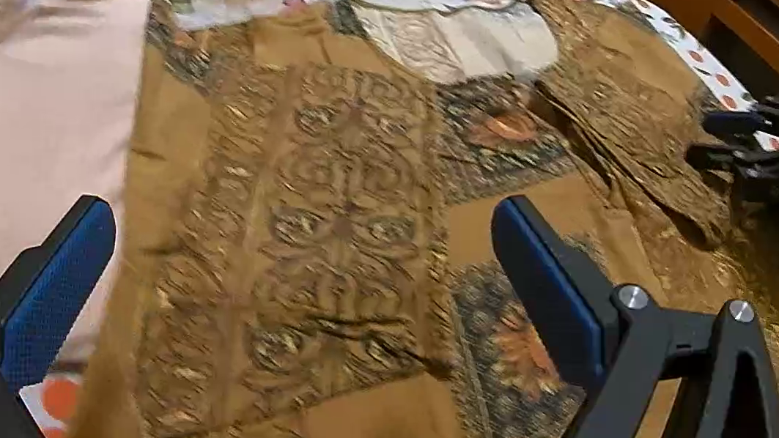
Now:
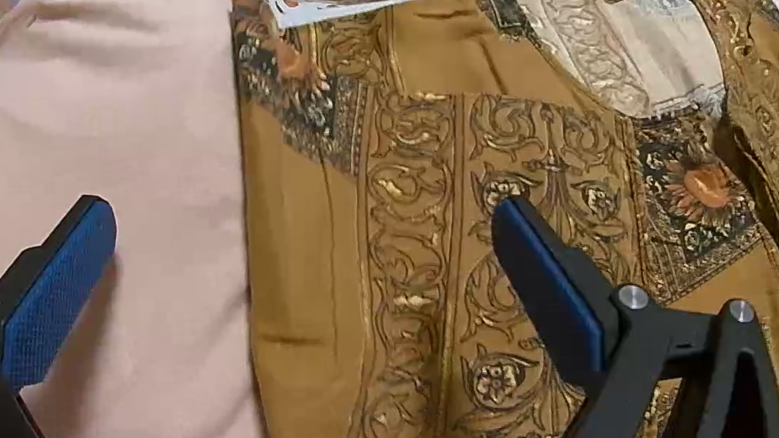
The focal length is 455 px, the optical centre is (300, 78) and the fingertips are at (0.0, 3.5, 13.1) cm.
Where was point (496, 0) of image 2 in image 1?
[339, 14]
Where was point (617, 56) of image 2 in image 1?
[439, 47]
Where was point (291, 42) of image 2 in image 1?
[187, 34]
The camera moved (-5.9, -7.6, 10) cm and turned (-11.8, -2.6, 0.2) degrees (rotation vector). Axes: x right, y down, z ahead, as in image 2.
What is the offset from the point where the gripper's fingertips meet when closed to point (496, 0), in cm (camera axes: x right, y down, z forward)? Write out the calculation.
Match in image 1: (339, 14)
Lens distortion: too large to triangulate
Estimated depth ≈ 22.4 cm
Right of the camera ≈ 10.4 cm
Down from the camera ≈ -4.1 cm
From the fingertips = (right, down, depth) − fingertips = (10.4, -4.1, 22.4) − (0.0, 3.5, 13.1) = (10.4, -7.6, 9.3) cm
Between the fingers? no
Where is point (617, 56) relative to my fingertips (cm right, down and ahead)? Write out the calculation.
Match in image 1: (439, 47)
Lens distortion: too large to triangulate
Estimated depth ≈ 20.6 cm
Right of the camera ≈ 17.5 cm
Down from the camera ≈ -1.2 cm
From the fingertips = (right, down, depth) − fingertips = (17.5, -1.2, 20.6) − (0.0, 3.5, 13.1) = (17.5, -4.7, 7.5) cm
Between the fingers? no
